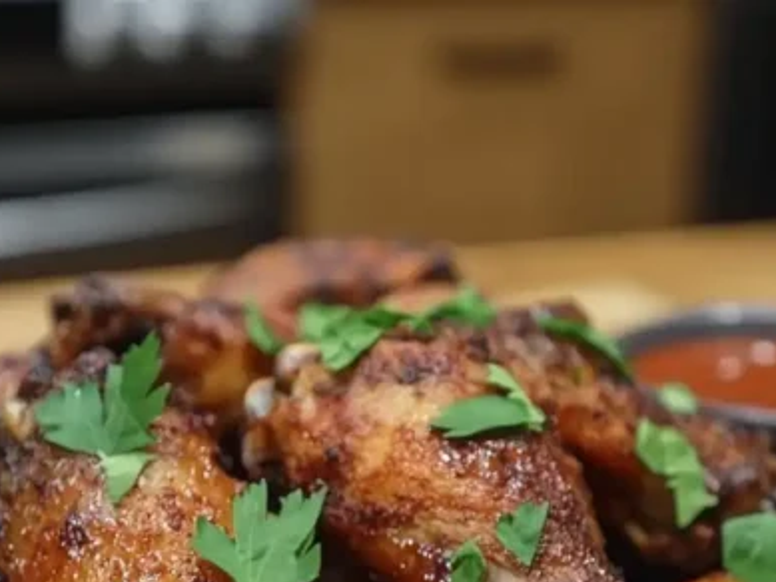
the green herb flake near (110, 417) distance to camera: 413 millimeters
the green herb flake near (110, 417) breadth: 25 millimeters
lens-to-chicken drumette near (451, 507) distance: 402 millimeters
